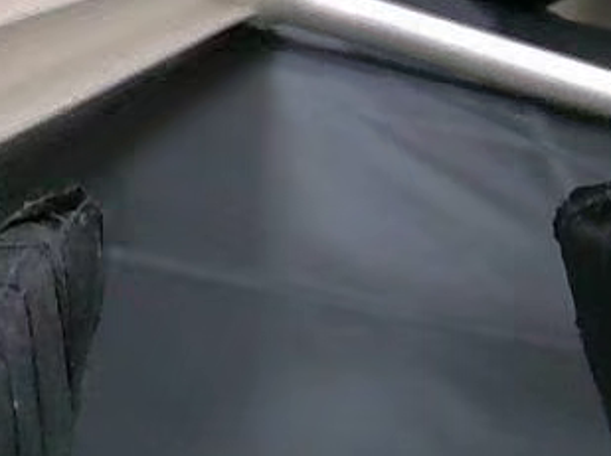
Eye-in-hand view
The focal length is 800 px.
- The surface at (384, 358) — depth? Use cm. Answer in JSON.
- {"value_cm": 25.7}
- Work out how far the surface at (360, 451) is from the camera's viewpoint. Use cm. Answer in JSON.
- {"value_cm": 22.1}
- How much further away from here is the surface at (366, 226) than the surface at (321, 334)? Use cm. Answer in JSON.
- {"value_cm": 6.0}
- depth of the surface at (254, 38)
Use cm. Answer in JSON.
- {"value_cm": 46.8}
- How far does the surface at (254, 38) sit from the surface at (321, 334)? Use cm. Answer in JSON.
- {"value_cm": 25.8}
